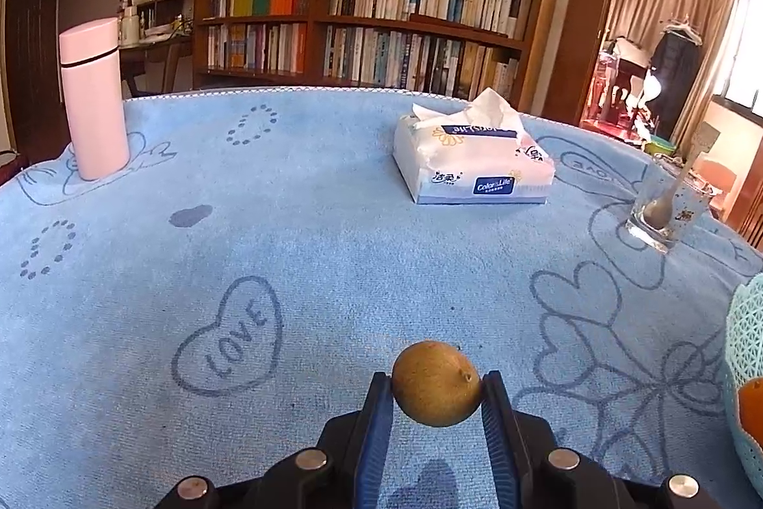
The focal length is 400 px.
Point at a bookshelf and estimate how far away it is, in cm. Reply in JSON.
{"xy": [375, 27], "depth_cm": 120.0}
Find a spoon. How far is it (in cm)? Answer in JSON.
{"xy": [662, 214], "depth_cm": 32.4}
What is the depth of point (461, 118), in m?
0.33
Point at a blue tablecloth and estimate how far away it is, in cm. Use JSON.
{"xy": [245, 242], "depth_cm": 24.4}
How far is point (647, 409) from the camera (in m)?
0.20
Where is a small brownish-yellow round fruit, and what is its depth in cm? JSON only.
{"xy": [437, 383], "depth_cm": 11.0}
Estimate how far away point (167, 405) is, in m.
0.15
